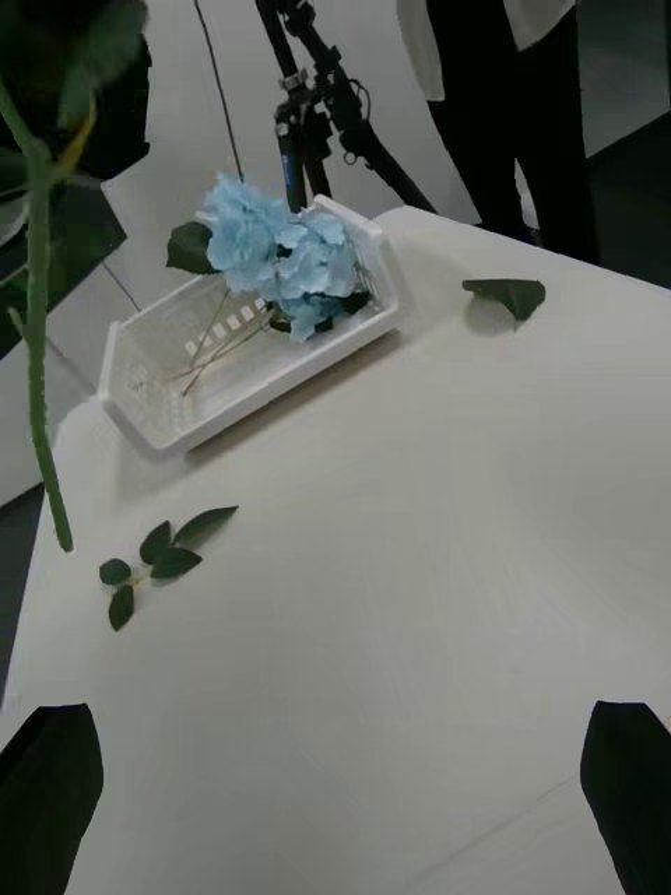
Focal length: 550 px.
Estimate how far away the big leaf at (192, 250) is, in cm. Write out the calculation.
Physical span ~ 6.4 cm
Endpoints: (192, 221), (192, 271)
Apparent span = 271 - 221 = 50 px
Depth = focal length * physical span / apparent span = 550 * 6.4 / 50 = 70.4 cm
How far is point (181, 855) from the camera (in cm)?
32.9
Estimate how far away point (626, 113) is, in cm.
228.5
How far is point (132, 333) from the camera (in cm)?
79.1
